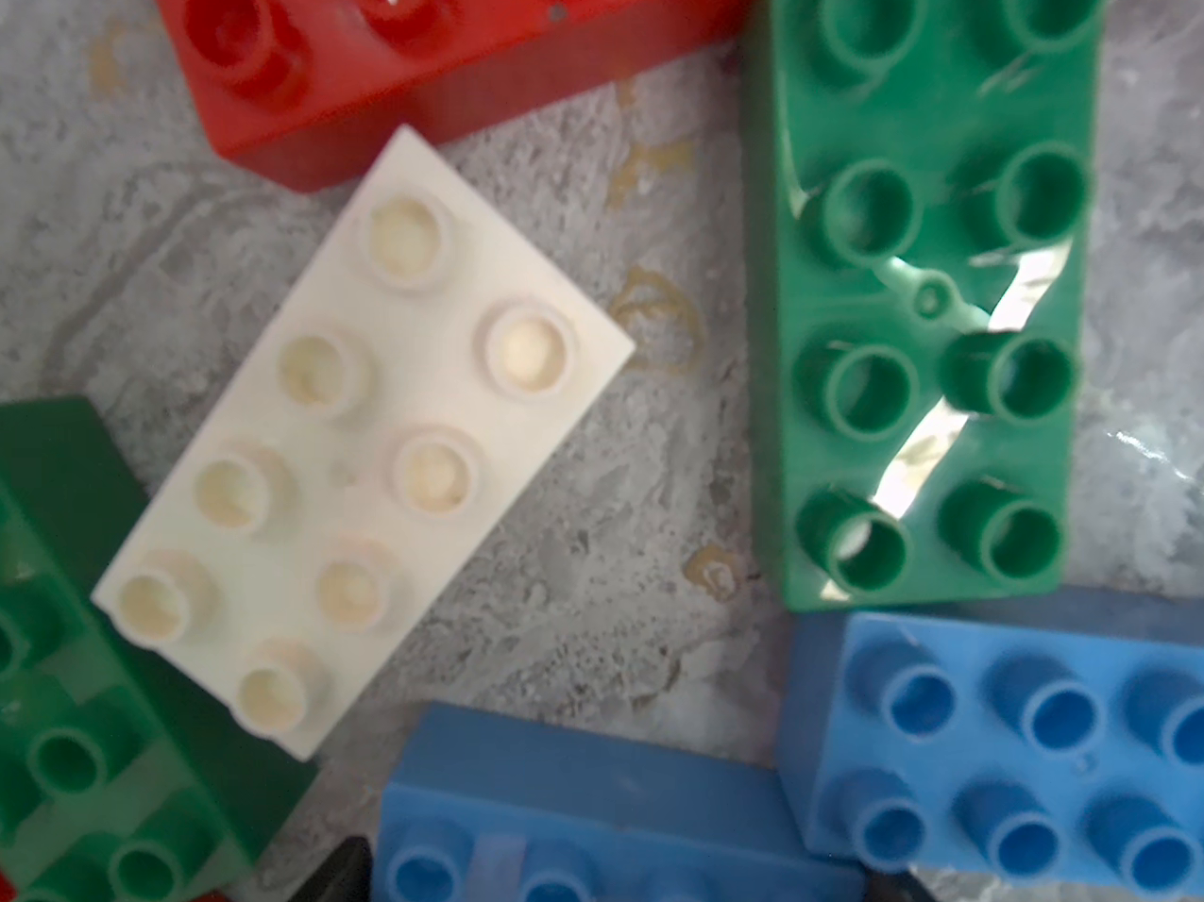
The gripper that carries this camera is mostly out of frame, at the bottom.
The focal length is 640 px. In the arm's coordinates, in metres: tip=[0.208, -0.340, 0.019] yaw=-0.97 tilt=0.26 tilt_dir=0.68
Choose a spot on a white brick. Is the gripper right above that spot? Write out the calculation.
White brick: at (355, 434)
Spot straight below the gripper: (609, 860)
Offset right in the picture ≈ -0.027 m
Offset up in the picture ≈ 0.062 m
Picture right, in the arm's axes = (cos(yaw), sin(yaw)) = (cos(-0.97), sin(-0.97)) = (0.565, -0.825)
Picture up, in the arm's axes = (-sin(yaw), cos(yaw)) = (0.825, 0.565)
Move = offset right × picture right + offset up × picture up = -0.027 × (0.565, -0.825) + 0.062 × (0.825, 0.565) = (0.036, 0.057) m
Target = tip + move = (0.208, -0.340) + (0.036, 0.057) = (0.244, -0.283) m
Distance to move = √(0.036² + 0.057²) = 0.067 m
Lined up (within 0.02 m)? 0.067 ≥ 0.02, so no
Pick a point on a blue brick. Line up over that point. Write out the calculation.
Blue brick: at (571, 798)
Spot straight below the gripper: (609, 860)
Offset right in the picture ≈ -0.005 m
Offset up in the picture ≈ 0.016 m
Picture right, in the arm's axes = (cos(yaw), sin(yaw)) = (cos(-0.97), sin(-0.97)) = (0.565, -0.825)
Picture up, in the arm's axes = (-sin(yaw), cos(yaw)) = (0.825, 0.565)
Move = offset right × picture right + offset up × picture up = -0.005 × (0.565, -0.825) + 0.016 × (0.825, 0.565) = (0.010, 0.013) m
Target = tip + move = (0.208, -0.340) + (0.010, 0.013) = (0.218, -0.327) m
Distance to move = √(0.010² + 0.013²) = 0.016 m
Lined up before the move (within 0.02 m)? 0.016 < 0.02, so yes
